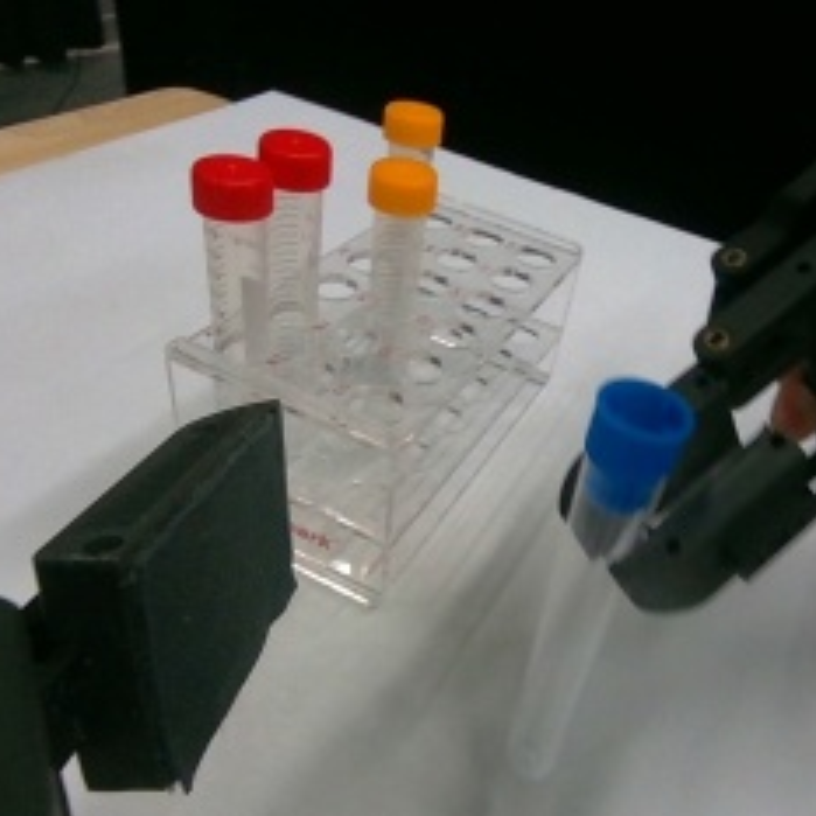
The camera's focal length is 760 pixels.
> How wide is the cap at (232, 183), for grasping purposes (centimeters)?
approx. 1.9cm
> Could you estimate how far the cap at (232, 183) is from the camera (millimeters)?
approx. 195mm
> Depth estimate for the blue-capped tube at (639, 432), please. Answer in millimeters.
approx. 123mm
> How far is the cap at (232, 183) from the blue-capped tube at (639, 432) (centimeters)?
approx. 13.3cm
